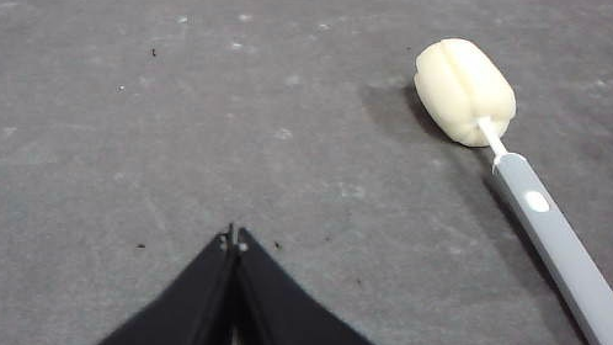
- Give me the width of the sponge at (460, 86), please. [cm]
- 5.2 centimetres.
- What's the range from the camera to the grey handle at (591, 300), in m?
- 0.252 metres.
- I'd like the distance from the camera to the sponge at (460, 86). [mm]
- 363 millimetres.
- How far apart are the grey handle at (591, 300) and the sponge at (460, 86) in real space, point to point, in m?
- 0.154 metres.
